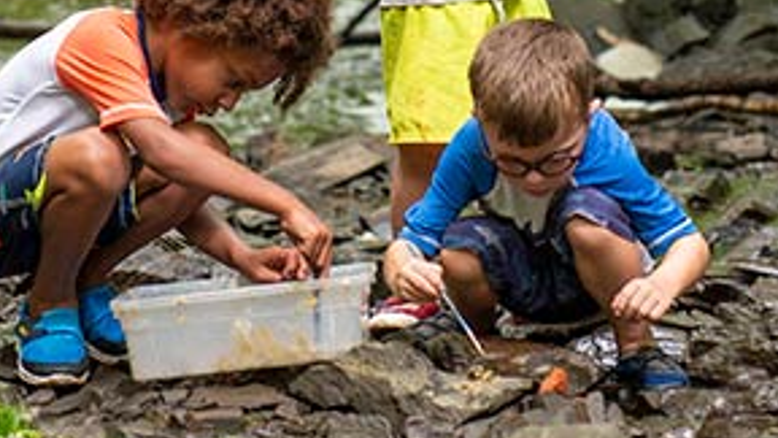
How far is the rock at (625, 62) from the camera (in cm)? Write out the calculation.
Endpoints: (601, 52), (658, 75)
True span ~ 29.6 cm
Span in the image = sqrt((658 - 601)**2 + (75 - 52)**2) = 61 px
Focal length ~ 1660 px
Depth = focal length * true span / span in the image = 1660 * 29.6 / 61 = 805.5 cm
